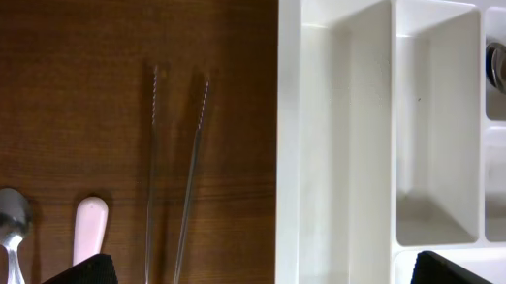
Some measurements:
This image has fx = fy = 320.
If you packed items into a bag while scanning the picture left to right, would the spoon @ [8, 216] go in after the thin metal utensil @ [200, 125]?
No
If someone looked at this image through the back of the sheet, on which side of the spoon @ [8, 216] would they see the thin metal utensil @ [200, 125], right or left?
Left
